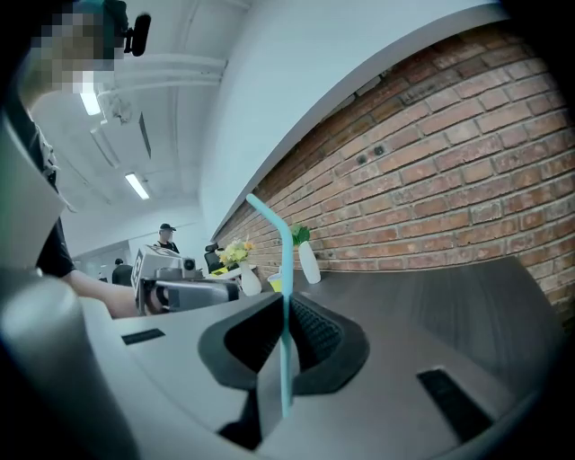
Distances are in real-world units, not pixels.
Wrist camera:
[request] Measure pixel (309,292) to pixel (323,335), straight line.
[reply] 21.2 in
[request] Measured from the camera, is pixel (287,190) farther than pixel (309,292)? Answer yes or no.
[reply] yes
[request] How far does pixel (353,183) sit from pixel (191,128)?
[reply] 103.6 in
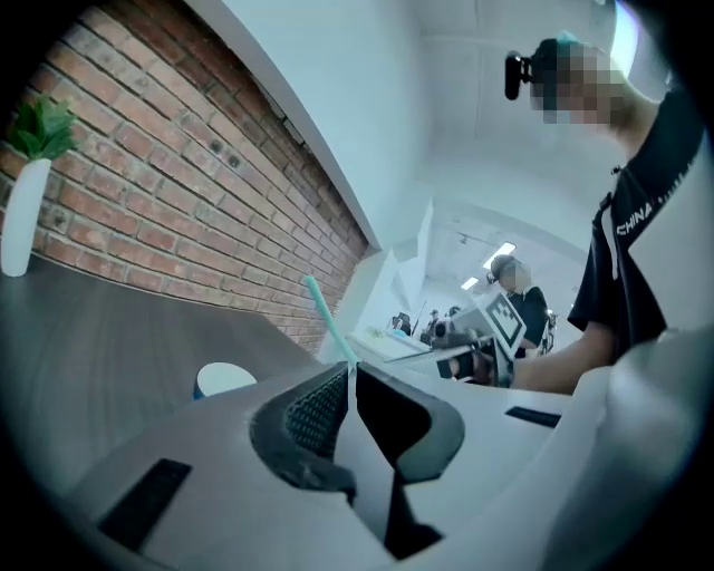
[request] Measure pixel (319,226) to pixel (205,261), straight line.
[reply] 21.2 in
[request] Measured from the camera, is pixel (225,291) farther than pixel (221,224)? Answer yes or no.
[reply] yes
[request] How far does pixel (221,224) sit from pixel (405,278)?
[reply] 91.3 in
